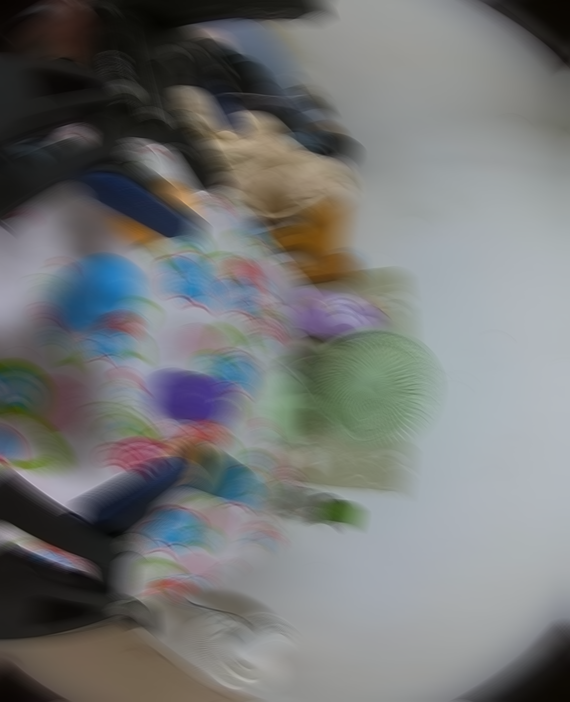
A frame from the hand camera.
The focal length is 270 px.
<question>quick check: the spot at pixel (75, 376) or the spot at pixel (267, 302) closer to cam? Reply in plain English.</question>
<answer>Pretty sure it's the spot at pixel (75, 376).</answer>
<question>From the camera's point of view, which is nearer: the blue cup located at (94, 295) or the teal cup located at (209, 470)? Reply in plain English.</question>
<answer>Going with the blue cup.</answer>
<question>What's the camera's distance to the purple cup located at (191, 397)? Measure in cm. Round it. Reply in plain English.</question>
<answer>Somewhere near 29 cm.</answer>
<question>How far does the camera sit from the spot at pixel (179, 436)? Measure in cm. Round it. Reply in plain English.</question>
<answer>Around 35 cm.</answer>
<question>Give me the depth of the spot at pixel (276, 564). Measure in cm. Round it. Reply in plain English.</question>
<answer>Somewhere near 59 cm.</answer>
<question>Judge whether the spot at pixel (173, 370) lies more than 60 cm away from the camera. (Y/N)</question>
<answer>N.</answer>
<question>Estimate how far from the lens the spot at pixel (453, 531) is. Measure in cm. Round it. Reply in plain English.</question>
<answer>Somewhere near 42 cm.</answer>
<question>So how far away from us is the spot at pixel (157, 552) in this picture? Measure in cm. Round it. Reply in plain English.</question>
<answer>I'd say 27 cm.</answer>
